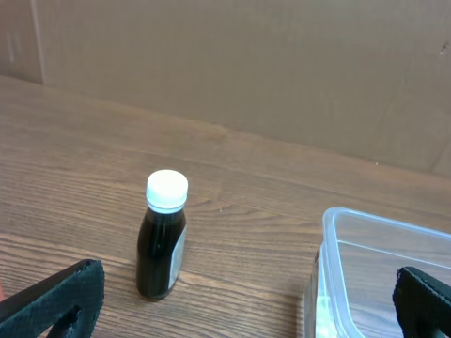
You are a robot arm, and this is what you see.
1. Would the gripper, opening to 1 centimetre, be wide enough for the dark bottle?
No
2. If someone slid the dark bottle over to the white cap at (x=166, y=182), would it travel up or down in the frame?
up
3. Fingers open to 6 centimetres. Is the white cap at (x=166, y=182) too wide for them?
No
